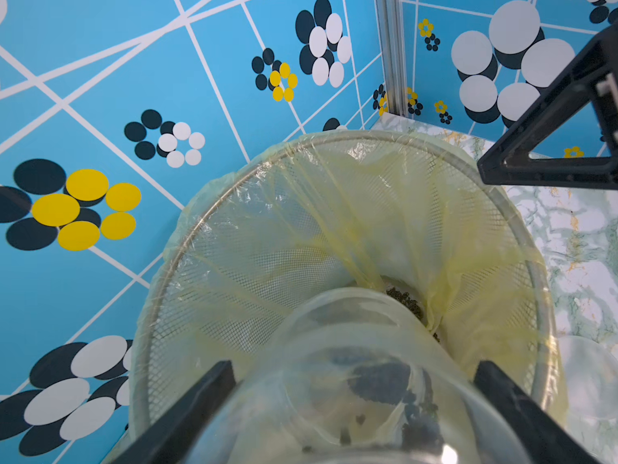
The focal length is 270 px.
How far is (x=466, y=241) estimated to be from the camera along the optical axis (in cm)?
20.8

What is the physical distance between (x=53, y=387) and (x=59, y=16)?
386 mm

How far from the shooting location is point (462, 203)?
20.5cm

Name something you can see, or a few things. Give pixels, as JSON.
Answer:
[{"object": "clear open jar", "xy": [326, 331]}]

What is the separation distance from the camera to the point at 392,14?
0.513 meters

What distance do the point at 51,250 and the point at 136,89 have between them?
180mm

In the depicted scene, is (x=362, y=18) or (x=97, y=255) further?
(x=362, y=18)

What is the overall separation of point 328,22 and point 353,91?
134 mm

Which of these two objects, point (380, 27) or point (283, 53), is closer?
point (283, 53)

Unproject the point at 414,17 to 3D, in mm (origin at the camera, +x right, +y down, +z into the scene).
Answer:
(210, -400, 505)

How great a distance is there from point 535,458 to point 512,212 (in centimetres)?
15.5

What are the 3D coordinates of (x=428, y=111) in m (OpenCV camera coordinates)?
(0.299, -0.282, 0.635)

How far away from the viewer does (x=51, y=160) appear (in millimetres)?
297

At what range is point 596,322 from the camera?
31.6cm

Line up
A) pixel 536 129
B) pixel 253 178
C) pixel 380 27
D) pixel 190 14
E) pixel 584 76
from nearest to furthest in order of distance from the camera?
pixel 584 76 < pixel 536 129 < pixel 253 178 < pixel 190 14 < pixel 380 27

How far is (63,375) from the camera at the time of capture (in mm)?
396

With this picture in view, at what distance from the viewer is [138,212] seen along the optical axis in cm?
37.1

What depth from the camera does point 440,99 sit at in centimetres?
59.0
